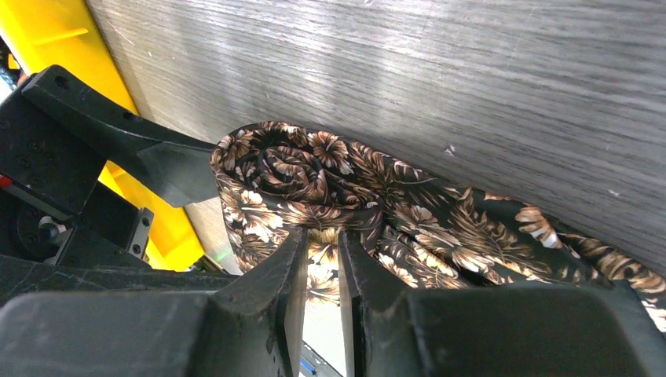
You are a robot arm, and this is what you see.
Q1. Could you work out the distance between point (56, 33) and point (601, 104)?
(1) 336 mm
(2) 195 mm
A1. (1)

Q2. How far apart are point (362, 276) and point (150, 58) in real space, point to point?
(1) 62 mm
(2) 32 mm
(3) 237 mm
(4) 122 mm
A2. (3)

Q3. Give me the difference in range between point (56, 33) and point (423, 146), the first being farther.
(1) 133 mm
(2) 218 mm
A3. (1)

